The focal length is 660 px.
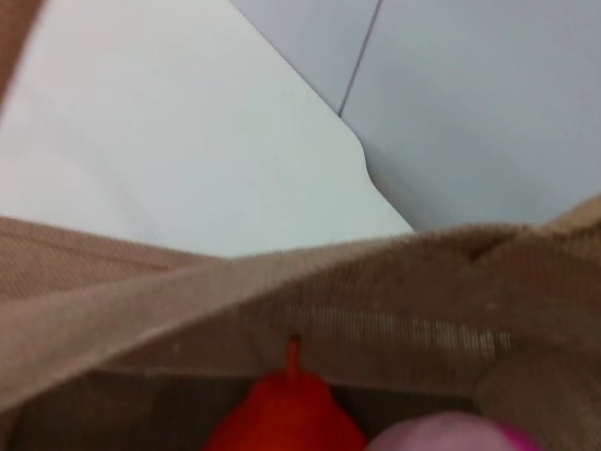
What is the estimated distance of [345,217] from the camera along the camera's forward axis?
47.7cm

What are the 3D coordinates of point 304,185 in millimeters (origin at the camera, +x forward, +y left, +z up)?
(488, -3, 30)

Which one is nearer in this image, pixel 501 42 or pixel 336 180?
pixel 501 42

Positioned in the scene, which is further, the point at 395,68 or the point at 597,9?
the point at 395,68

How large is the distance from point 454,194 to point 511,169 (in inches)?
2.30

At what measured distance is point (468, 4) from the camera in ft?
1.37

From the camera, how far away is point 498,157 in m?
0.45

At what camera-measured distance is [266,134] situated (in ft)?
1.69

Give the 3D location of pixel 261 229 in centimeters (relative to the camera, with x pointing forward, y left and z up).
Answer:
(44.9, 2.6, -0.3)

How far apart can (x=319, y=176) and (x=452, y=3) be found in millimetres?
154

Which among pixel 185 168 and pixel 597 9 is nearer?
pixel 597 9

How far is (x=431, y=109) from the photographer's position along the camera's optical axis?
478 mm

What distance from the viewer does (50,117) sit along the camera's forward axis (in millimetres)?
469

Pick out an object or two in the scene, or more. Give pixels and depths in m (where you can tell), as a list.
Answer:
- pink peach [450, 447]
- grey wall [506, 69]: 0.415 m
- orange [282, 430]
- white table [165, 126]: 0.493 m

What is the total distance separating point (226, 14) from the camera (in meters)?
0.61

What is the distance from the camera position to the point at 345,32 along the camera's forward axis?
520 mm

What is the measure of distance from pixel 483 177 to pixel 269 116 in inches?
6.95

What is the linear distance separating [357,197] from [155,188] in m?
0.15
